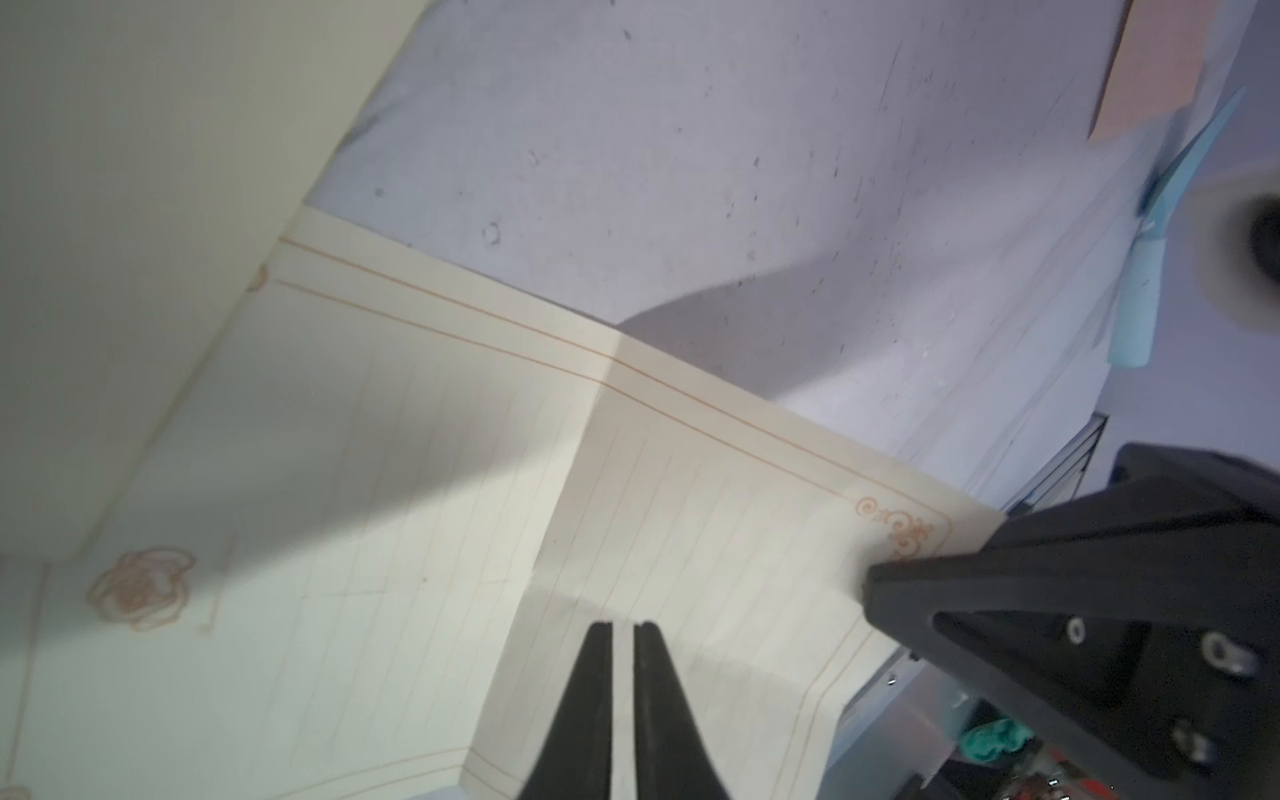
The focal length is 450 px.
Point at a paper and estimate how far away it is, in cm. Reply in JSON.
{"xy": [437, 476], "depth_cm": 10.8}
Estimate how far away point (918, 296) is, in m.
0.21
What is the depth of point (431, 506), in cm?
11.0
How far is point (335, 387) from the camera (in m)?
0.09
